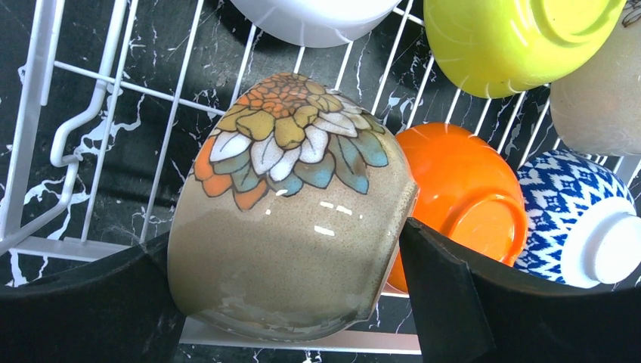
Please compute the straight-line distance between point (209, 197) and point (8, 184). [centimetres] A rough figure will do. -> 12 centimetres
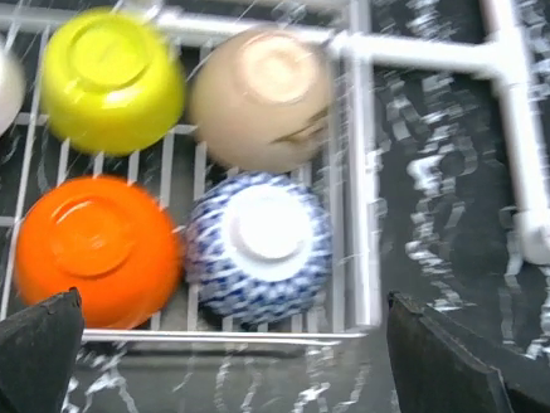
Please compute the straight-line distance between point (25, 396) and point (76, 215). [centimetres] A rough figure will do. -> 25 centimetres
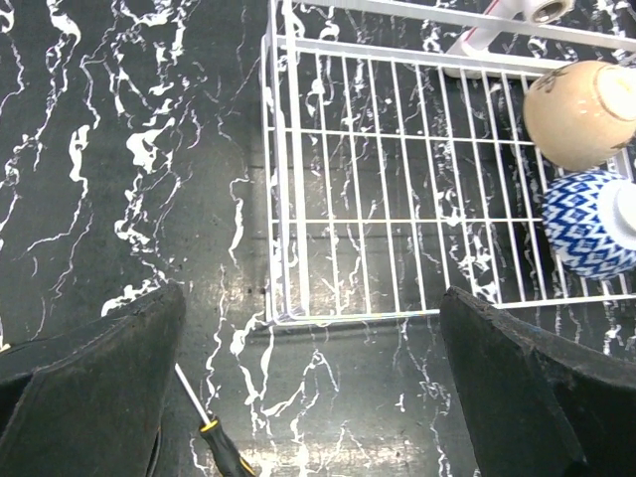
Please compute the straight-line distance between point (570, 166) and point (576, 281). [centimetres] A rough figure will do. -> 13 centimetres
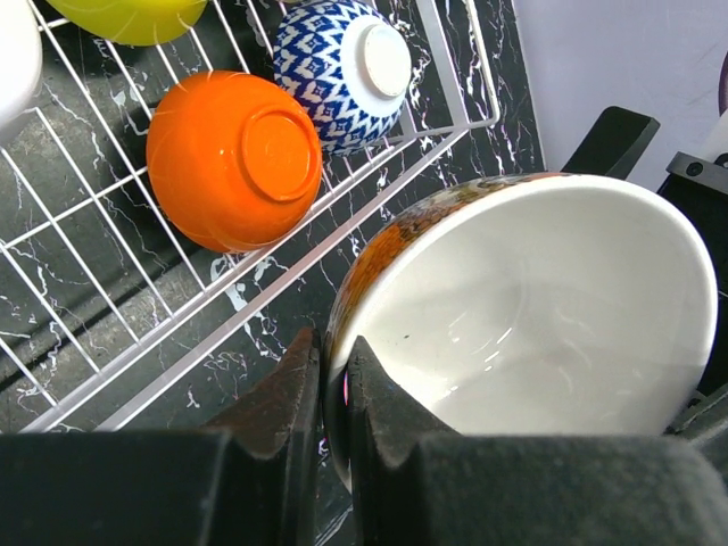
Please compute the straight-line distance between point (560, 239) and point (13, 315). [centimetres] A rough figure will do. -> 29 centimetres
